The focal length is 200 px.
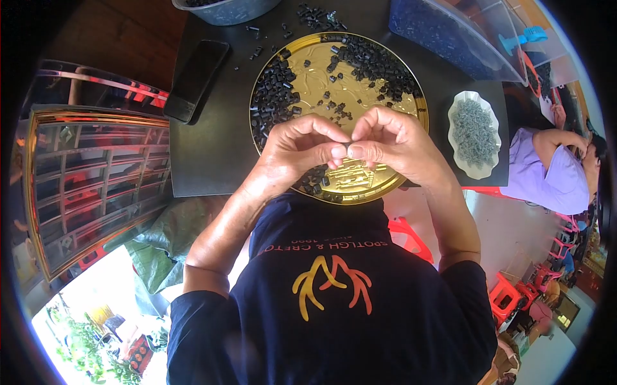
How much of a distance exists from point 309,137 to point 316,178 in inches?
3.43

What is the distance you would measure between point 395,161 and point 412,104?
18.4 centimetres

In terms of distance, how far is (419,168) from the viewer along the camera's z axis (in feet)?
0.621

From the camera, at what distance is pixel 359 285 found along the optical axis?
7.48 inches

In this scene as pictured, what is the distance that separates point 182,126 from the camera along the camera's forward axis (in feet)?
0.916

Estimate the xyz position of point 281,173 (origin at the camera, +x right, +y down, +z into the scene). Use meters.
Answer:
(-0.033, -0.029, 0.216)

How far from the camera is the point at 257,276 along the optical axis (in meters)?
0.195

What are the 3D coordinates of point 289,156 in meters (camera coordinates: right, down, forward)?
(-0.024, -0.048, 0.213)

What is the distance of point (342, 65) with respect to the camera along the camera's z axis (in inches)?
10.87

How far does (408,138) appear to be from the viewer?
18.9cm

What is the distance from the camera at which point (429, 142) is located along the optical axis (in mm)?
183

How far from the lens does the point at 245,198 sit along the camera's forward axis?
0.796 ft

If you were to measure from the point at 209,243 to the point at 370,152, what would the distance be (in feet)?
0.853

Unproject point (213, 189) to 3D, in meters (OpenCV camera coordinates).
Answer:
(-0.168, -0.018, 0.310)

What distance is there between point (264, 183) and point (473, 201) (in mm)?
1522

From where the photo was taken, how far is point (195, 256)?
0.275 m

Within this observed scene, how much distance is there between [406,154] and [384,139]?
62mm
